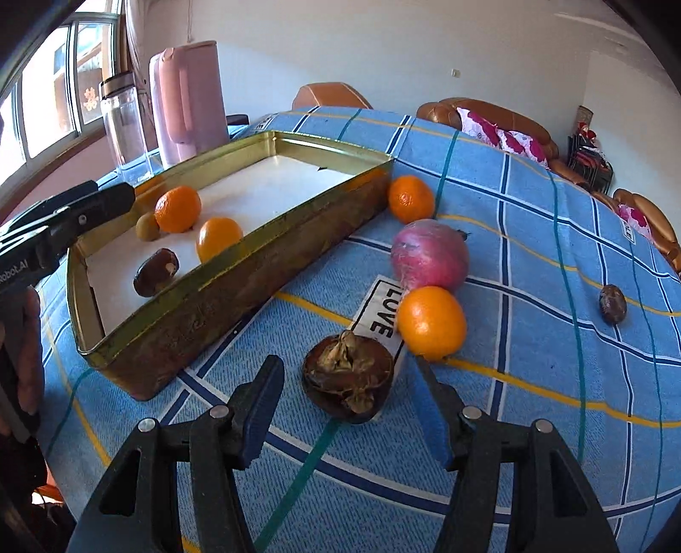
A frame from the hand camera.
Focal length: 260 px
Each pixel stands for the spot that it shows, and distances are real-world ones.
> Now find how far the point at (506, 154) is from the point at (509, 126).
279.0 cm.
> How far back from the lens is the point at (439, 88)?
190.6 cm.
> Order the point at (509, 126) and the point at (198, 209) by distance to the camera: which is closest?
The point at (198, 209).
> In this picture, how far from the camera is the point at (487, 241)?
21.5 cm.
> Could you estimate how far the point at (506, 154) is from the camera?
26.6 cm.
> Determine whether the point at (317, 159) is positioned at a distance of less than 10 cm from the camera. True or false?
False.
